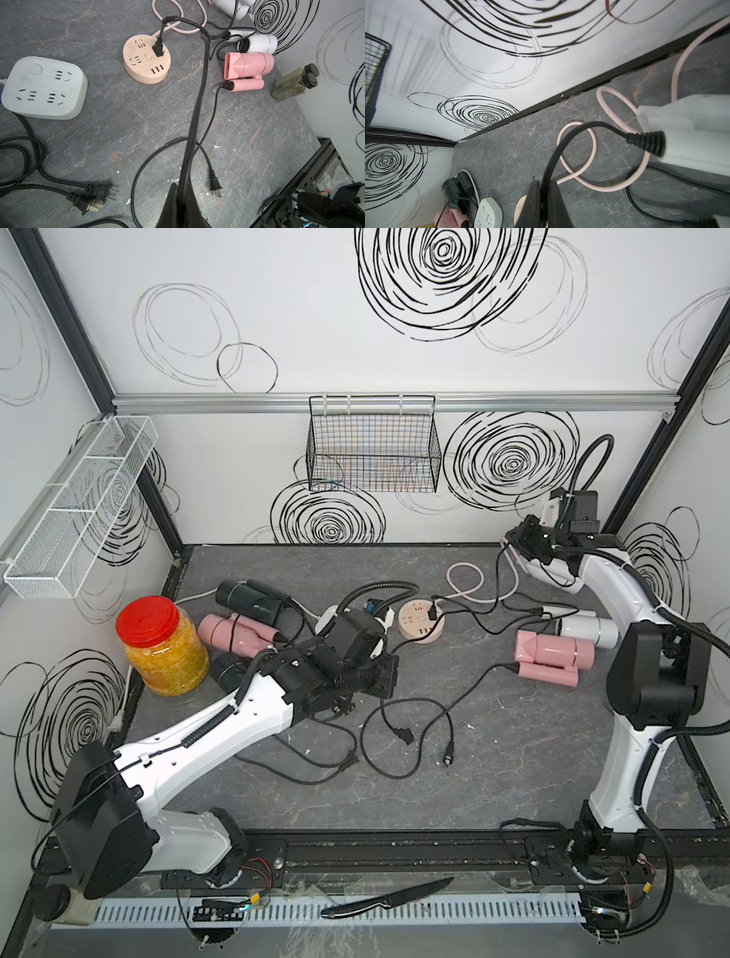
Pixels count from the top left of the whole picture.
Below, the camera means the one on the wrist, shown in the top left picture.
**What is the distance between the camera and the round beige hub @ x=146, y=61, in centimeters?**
29.2 centimeters

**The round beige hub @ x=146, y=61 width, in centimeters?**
10.7 centimeters

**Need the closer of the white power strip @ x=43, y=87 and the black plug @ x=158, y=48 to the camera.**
The white power strip

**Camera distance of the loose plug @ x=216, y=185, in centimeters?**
28.0 centimeters

